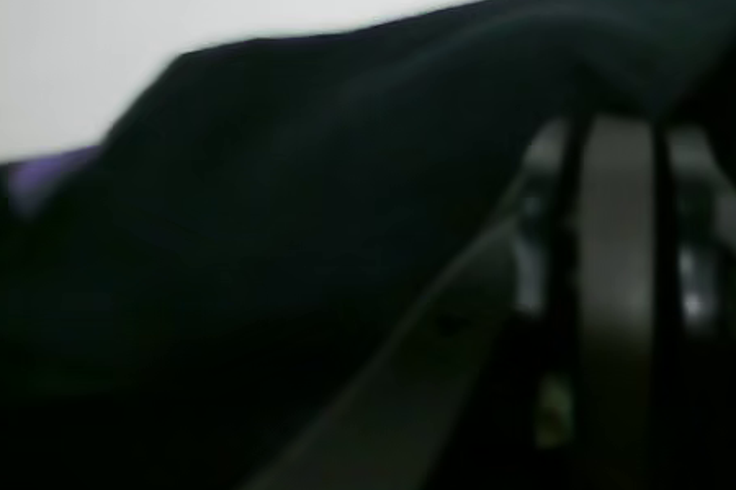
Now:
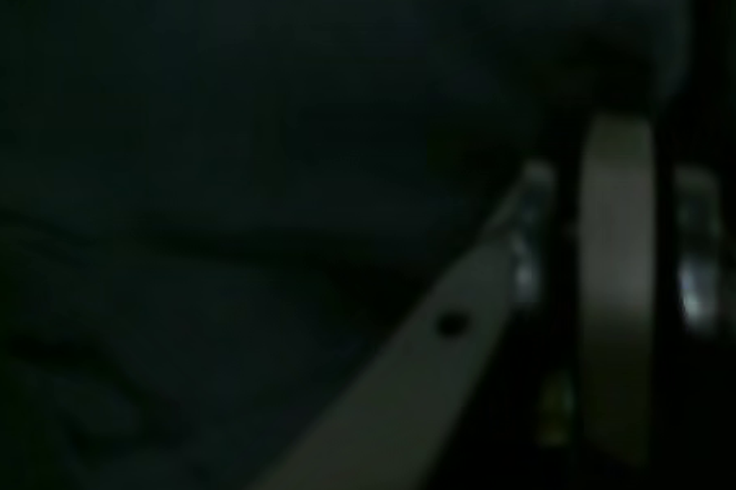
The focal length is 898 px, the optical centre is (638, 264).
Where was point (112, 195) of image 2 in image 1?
out of view
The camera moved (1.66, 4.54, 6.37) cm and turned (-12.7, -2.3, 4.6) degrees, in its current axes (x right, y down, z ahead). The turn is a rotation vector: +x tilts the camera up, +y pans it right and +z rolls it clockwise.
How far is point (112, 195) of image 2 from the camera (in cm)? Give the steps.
In image 1: out of view, so can't triangulate
Depth ≈ 15.9 cm
